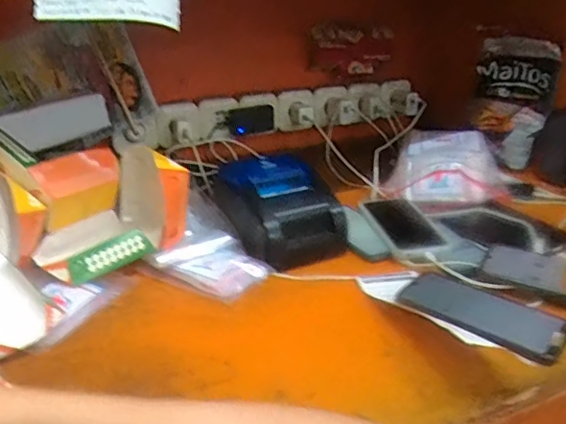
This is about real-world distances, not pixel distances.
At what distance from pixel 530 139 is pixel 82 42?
825mm

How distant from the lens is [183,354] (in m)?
0.536

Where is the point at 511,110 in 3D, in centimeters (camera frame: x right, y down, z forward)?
(44.0, -19.5, 103.1)

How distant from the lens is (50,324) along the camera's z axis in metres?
0.561

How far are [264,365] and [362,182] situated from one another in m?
0.506

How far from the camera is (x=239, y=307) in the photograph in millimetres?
605

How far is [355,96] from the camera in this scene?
119.4cm

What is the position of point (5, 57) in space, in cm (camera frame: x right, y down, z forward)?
(-47.9, -26.7, 92.5)

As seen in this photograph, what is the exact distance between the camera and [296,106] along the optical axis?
113.9 centimetres

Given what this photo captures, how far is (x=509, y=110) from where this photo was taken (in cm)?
103.3

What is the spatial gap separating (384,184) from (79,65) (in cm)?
58.4

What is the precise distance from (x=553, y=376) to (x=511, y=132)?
61.2 cm

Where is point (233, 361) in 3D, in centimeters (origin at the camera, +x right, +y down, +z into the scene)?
(-4.8, 14.6, 52.6)

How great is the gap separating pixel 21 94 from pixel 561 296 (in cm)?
90.4

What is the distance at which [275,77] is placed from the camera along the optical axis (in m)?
1.245

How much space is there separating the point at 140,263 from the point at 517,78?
754 mm

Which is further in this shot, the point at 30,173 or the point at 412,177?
the point at 412,177

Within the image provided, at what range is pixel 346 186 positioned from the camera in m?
0.985

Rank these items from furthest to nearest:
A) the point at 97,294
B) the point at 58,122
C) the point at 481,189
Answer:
the point at 58,122
the point at 481,189
the point at 97,294

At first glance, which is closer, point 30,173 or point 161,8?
point 161,8

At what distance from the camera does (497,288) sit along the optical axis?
63.0cm

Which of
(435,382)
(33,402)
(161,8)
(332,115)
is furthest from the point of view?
(332,115)

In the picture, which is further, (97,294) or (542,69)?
(542,69)
